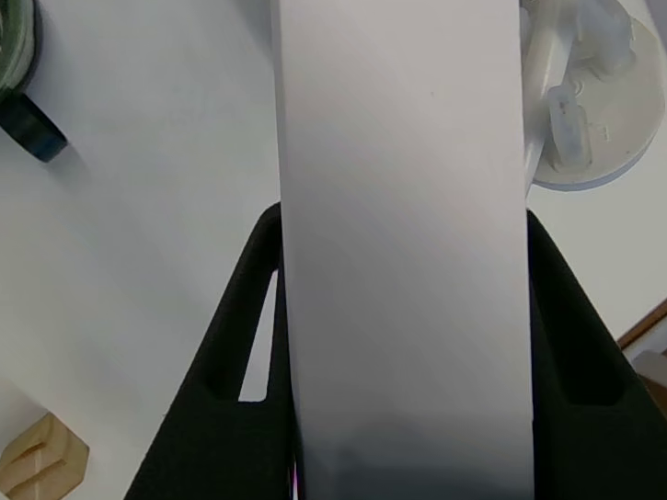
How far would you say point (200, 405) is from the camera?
8.4 centimetres

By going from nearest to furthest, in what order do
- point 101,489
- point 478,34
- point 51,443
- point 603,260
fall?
point 478,34, point 51,443, point 101,489, point 603,260

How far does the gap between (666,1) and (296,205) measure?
13.18 inches

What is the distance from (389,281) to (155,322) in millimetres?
214

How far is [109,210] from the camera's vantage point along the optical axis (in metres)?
0.258

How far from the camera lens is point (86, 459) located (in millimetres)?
252

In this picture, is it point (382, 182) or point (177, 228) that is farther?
point (177, 228)

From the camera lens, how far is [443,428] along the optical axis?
8.1 cm

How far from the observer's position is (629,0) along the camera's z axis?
33.5 cm

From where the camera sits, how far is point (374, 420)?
0.269 feet

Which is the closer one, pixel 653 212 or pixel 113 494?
pixel 113 494

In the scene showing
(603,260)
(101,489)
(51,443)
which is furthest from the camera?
(603,260)

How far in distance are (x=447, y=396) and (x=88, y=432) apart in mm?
235

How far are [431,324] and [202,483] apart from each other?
0.116 feet

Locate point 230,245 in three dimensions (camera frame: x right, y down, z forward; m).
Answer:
(-0.048, -0.002, 0.280)

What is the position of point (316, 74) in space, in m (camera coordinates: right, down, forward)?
(-0.002, -0.023, 0.079)

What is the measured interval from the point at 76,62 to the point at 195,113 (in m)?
0.051

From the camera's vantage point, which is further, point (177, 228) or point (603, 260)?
point (603, 260)

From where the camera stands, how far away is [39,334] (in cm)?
25.6

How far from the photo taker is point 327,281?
81 millimetres

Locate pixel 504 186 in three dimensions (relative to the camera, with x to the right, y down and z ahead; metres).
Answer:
(0.023, -0.009, 0.080)

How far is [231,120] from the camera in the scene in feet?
0.888

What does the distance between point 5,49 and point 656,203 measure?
0.355 meters
